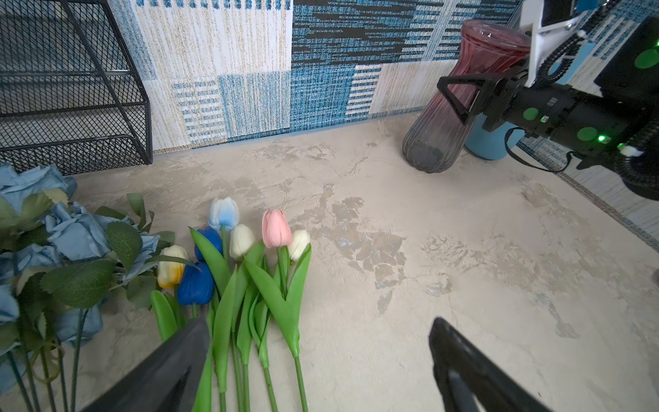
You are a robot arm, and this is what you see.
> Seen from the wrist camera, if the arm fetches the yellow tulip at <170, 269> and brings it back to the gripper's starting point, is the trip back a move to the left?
no
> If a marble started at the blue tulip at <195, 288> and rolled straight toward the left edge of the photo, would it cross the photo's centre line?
no
